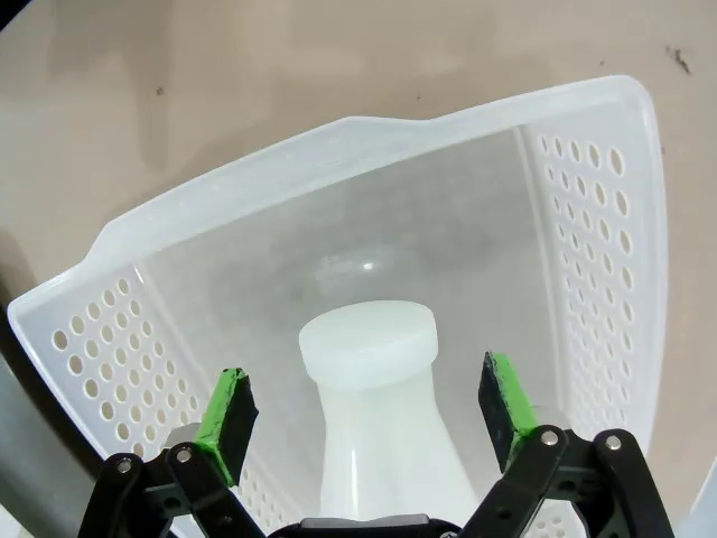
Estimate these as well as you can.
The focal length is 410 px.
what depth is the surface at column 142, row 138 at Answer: 156 mm
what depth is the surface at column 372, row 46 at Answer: 140 mm
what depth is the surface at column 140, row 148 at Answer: 158 mm
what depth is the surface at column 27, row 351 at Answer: 115 mm
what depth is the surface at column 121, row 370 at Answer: 159 mm
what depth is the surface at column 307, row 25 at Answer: 137 mm
